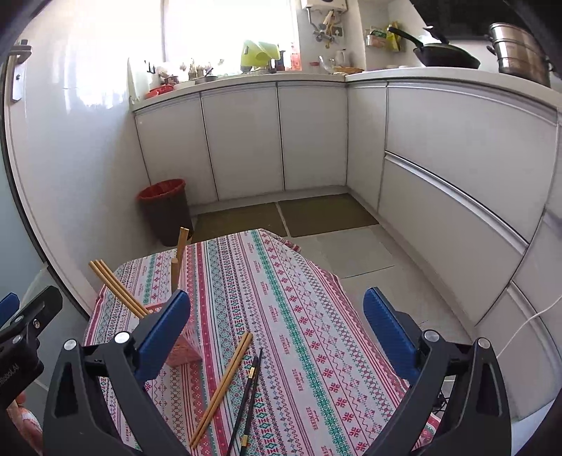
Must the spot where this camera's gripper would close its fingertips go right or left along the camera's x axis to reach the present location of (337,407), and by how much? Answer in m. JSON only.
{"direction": "right", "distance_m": 0.088}

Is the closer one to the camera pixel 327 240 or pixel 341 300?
pixel 341 300

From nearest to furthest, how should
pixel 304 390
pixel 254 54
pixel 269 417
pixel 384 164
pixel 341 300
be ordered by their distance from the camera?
pixel 269 417 < pixel 304 390 < pixel 341 300 < pixel 384 164 < pixel 254 54

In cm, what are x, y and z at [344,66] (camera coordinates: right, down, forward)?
(48.6, -120.9, 118.4)

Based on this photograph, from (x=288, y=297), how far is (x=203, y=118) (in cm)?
101.2

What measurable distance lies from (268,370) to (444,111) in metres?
0.814

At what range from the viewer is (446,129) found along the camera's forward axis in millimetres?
459

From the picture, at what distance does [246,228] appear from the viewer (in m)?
1.152

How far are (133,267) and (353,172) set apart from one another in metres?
1.200

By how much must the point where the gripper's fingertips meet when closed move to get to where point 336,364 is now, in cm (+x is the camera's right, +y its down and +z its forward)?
(9.5, 18.2, 16.8)

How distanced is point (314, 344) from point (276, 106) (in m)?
1.103

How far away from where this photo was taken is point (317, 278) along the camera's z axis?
472 mm

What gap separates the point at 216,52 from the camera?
47.43 inches

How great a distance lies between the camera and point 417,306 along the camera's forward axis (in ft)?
2.086

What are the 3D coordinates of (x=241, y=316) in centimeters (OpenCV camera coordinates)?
(-7.1, 16.7, 39.9)

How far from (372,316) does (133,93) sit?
1367 millimetres

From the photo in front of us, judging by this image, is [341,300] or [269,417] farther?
[341,300]

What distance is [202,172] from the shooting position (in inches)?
45.52

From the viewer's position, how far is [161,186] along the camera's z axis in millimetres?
1081

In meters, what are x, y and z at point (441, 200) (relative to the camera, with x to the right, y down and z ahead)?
(0.549, -0.104, 0.568)

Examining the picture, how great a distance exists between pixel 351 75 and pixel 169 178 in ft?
3.840

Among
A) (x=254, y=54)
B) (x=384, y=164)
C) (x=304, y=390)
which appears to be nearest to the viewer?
(x=304, y=390)

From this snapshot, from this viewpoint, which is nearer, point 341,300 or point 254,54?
point 341,300

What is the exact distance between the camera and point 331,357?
1.019 feet

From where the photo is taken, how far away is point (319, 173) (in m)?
1.279

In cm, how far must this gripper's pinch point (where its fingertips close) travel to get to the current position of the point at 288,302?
31.2

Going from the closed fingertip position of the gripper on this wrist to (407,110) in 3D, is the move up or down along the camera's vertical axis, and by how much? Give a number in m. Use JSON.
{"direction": "up", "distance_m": 0.494}
